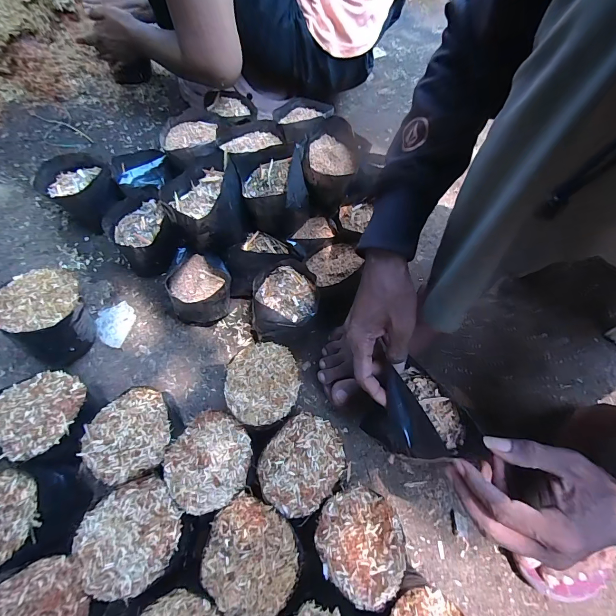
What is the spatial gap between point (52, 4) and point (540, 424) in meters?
1.28

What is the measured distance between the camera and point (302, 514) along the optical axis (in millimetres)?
349

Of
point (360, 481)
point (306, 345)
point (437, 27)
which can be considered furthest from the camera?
point (437, 27)

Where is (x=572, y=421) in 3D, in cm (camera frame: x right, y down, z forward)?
(38.5, 16.5, 49.2)

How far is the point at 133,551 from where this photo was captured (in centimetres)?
30.7

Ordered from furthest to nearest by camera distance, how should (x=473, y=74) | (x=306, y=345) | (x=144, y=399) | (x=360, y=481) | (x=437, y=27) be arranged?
(x=437, y=27) → (x=306, y=345) → (x=360, y=481) → (x=144, y=399) → (x=473, y=74)

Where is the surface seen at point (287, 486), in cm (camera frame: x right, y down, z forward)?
(-2.1, 18.5, 35.3)

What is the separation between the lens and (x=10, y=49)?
73.2 cm

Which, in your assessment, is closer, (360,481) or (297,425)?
(297,425)

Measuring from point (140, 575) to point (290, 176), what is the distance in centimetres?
47.2

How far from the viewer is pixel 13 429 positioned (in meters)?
0.35

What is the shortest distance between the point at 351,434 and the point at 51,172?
616 millimetres

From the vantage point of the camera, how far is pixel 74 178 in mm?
547

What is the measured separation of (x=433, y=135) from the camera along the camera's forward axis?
314 millimetres

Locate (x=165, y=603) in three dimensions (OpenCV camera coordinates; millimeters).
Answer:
(-125, 259, 297)

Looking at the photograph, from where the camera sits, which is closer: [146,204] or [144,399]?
[144,399]

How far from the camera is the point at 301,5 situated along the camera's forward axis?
1.807 feet

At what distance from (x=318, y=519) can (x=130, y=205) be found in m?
0.49

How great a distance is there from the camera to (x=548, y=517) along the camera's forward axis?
259 mm

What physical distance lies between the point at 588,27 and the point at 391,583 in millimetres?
437

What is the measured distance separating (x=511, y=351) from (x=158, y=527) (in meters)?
0.54

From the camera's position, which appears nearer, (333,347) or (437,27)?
(333,347)

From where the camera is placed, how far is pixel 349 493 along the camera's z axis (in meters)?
0.36
